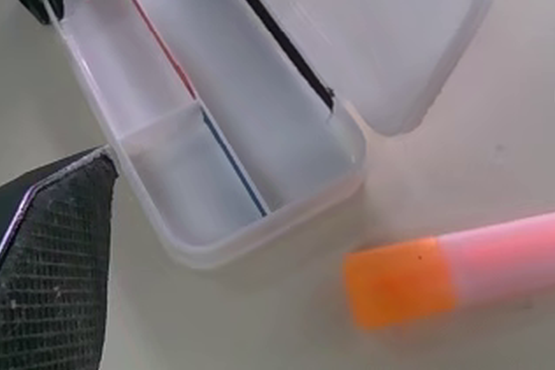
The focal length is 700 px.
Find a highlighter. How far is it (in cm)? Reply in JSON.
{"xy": [483, 263], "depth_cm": 25.6}
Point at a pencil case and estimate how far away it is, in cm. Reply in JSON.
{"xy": [257, 71], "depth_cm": 30.7}
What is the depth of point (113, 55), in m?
0.31
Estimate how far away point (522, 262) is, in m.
0.26
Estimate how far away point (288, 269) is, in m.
0.26
